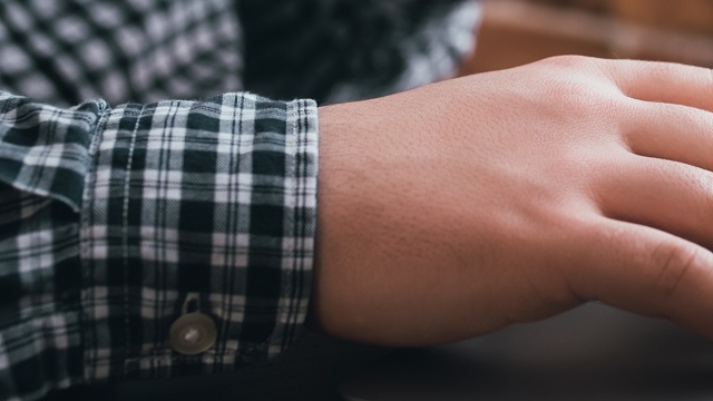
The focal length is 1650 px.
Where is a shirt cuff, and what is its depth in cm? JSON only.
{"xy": [197, 236], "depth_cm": 43.1}
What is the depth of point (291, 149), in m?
0.446
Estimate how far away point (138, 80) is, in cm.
83.5
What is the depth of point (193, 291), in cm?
43.7
